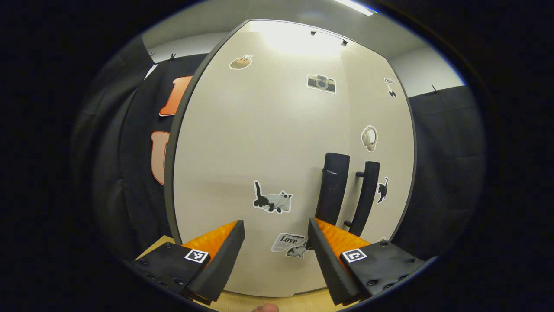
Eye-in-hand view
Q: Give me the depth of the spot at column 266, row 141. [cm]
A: ~17.8 cm.
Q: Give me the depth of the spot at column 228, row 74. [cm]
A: ~17.7 cm.
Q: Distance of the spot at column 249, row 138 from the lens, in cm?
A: ~17.6 cm.
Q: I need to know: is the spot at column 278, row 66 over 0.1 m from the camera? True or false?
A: True.
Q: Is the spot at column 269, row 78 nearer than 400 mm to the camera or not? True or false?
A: True.
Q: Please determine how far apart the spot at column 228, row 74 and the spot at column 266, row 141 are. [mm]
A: ~144 mm.
